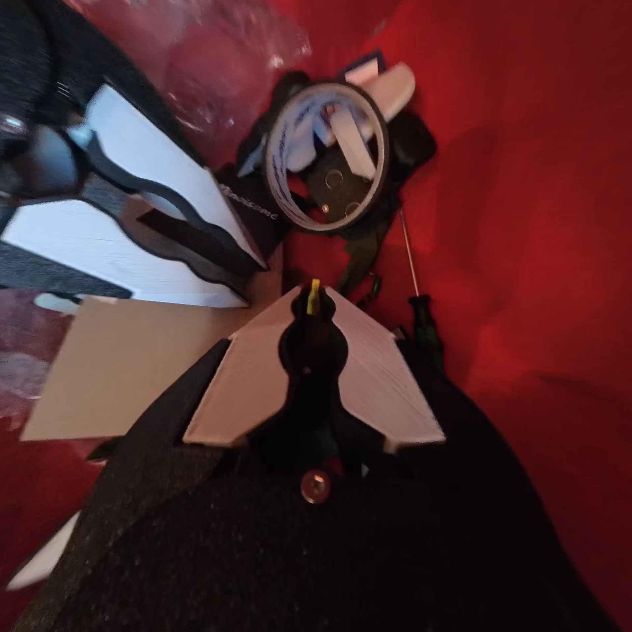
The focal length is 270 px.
how far away is the spot at pixel (79, 384) from the camera in this shot
Options: 4 centimeters | 14 centimeters | 8 centimeters
=> 14 centimeters
In this picture, how far from the camera is the spot at pixel (177, 240)?
Options: 9 centimeters | 16 centimeters
=> 16 centimeters
What's nearer the camera in this picture, the spot at pixel (19, 557) or the spot at pixel (290, 14)?
Options: the spot at pixel (290, 14) | the spot at pixel (19, 557)
=> the spot at pixel (290, 14)
depth from camera for the spot at pixel (199, 323)
Options: 15 centimeters | 10 centimeters
=> 15 centimeters
Of the spot at pixel (314, 90) and the spot at pixel (214, 48), which is a longer way from the camera?
Options: the spot at pixel (314, 90) | the spot at pixel (214, 48)
=> the spot at pixel (214, 48)
Estimate the distance that separates the spot at pixel (79, 384) and the spot at pixel (19, 557).
Options: 18 centimeters | 39 centimeters
=> 18 centimeters
